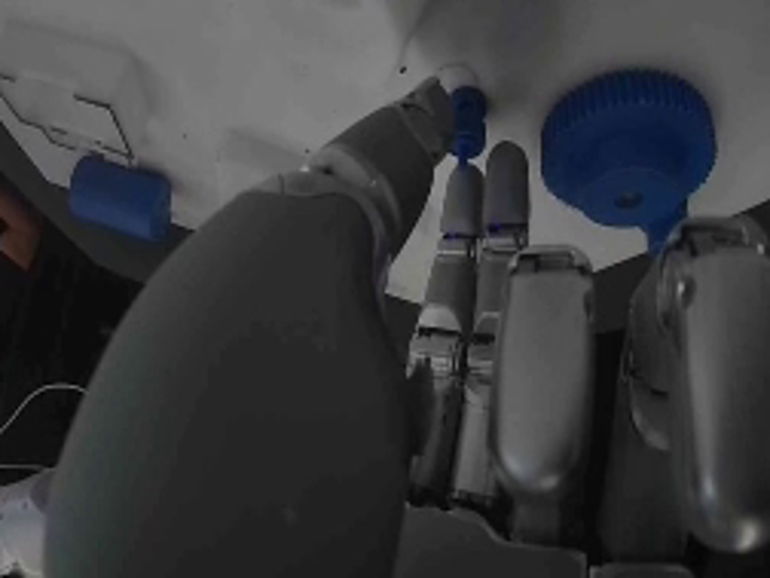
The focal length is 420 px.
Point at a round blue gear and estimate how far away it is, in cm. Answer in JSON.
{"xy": [627, 151], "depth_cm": 11.0}
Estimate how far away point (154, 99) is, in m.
0.173
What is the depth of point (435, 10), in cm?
10.8
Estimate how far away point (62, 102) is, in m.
0.148
